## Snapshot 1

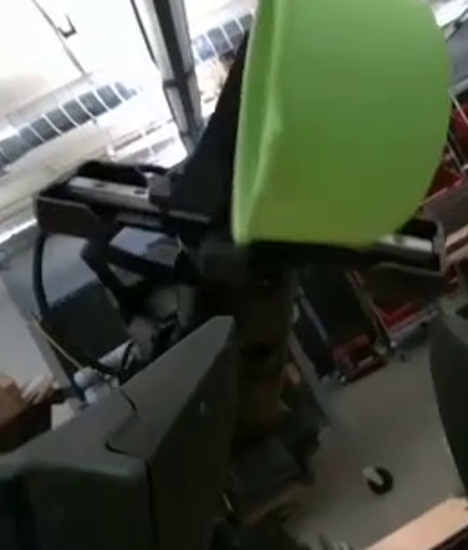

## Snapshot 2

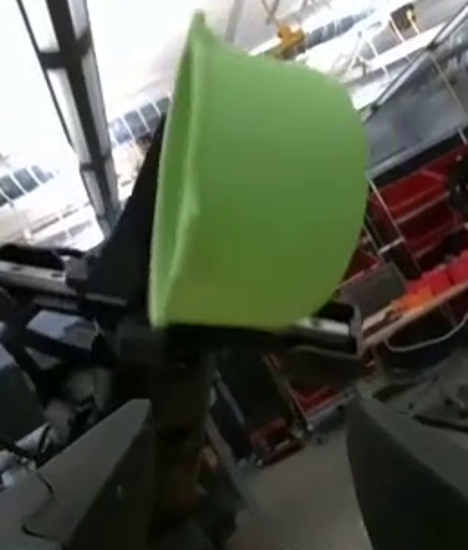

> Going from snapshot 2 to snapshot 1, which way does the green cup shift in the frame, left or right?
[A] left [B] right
B
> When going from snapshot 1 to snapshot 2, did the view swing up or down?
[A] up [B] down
A
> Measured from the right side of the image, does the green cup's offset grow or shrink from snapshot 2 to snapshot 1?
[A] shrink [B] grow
A
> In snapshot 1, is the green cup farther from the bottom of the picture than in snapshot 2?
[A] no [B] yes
B
